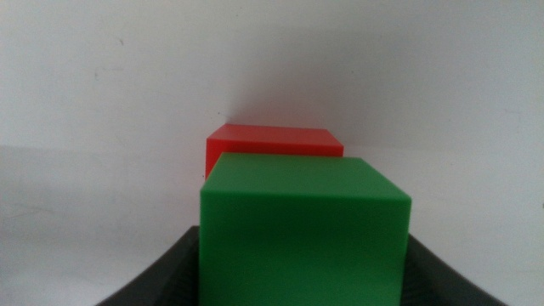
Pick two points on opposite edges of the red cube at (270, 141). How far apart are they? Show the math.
Physical span ≈ 5.8 cm
Opposite edges: (205, 152), (329, 132)
Span in the image = √((329 − 205)² + (152 − 132)²) = 126 px
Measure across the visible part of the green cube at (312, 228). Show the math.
Physical span ≈ 5.5 cm
Opposite edges: (200, 228), (408, 228)
Span in the image = 408 − 200 = 208 px
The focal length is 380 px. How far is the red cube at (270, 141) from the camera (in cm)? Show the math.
Depth = focal length × physical span ÷ span in the image = 380 × 5.8 ÷ 126 = 17.5 cm
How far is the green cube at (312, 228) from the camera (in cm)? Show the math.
Depth = focal length × physical span ÷ span in the image = 380 × 5.5 ÷ 208 = 10.0 cm
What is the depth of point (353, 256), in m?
0.102
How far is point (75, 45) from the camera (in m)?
0.181
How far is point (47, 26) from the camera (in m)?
0.179
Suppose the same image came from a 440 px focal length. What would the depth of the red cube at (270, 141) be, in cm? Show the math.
Depth = focal length × physical span ÷ span in the image = 440 × 5.8 ÷ 126 = 20.3 cm
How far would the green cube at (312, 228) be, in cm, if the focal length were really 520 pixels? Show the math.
Depth = focal length × physical span ÷ span in the image = 520 × 5.5 ÷ 208 = 13.8 cm
